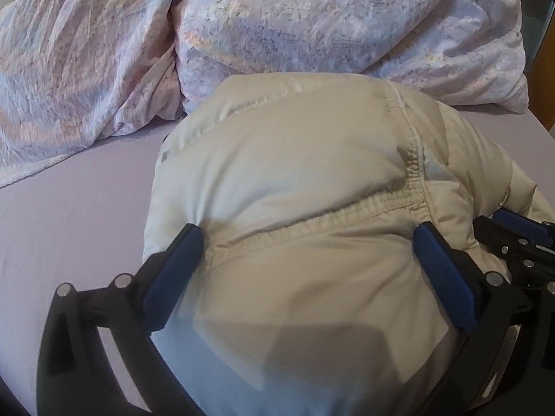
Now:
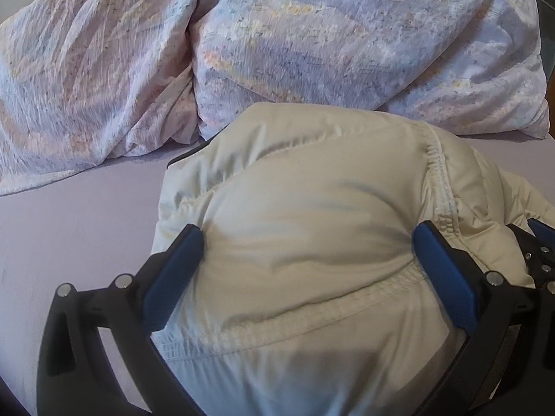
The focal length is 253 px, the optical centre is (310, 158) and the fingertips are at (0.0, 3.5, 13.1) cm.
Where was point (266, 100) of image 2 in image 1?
[243, 74]
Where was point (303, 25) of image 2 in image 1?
[278, 3]
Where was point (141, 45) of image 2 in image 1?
[126, 29]
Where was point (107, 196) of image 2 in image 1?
[98, 175]
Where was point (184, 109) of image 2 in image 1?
[168, 87]
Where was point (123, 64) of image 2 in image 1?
[109, 48]
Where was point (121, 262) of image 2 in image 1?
[116, 245]
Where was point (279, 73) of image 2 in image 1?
[255, 49]
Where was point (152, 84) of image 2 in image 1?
[137, 65]
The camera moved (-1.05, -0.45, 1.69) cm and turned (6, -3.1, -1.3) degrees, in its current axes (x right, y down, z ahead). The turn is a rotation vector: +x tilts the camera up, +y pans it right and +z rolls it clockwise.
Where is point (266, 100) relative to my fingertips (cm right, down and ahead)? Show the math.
Same point in image 1: (243, 74)
Lens distortion: small
Without the rotation = (243, 74) rotated by (-6, 3.1, 1.3) degrees = (261, 102)
Shift in x = 261 − 266 = -5 px, too small to triangulate
Depth by eye ≈ 24.6 cm
Right of the camera ≈ -4.4 cm
Down from the camera ≈ -5.8 cm
From the fingertips = (right, down, depth) − fingertips = (-4.4, -5.8, 24.6) − (0.0, 3.5, 13.1) = (-4.4, -9.3, 11.5) cm
Would closing now pinch that exact spot? no
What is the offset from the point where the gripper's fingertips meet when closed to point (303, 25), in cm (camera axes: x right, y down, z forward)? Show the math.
Same point in image 1: (278, 3)
Lens distortion: too large to triangulate
Depth by eye ≈ 22.1 cm
Right of the camera ≈ -0.6 cm
Down from the camera ≈ -13.0 cm
From the fingertips = (right, down, depth) − fingertips = (-0.6, -13.0, 22.1) − (0.0, 3.5, 13.1) = (-0.6, -16.5, 9.0) cm
Would closing now pinch that exact spot? no
